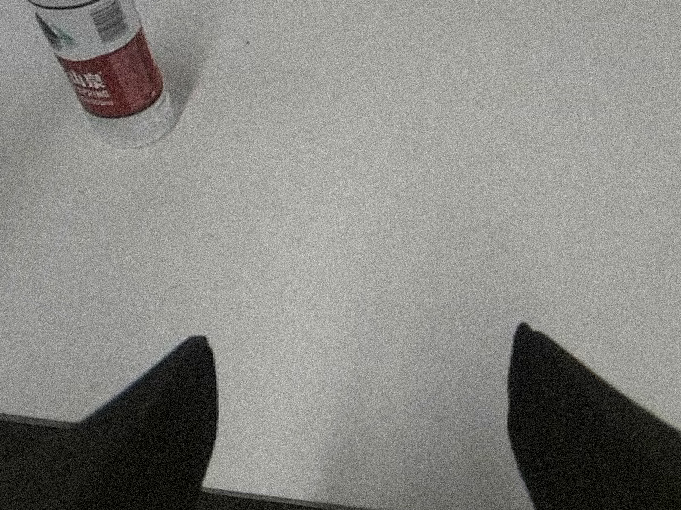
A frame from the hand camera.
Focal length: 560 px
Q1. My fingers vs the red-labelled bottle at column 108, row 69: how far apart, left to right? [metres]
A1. 0.164 m to the left

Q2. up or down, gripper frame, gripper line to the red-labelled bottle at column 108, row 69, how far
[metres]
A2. 0.029 m up

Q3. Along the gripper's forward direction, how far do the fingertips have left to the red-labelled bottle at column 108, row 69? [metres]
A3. 0.301 m

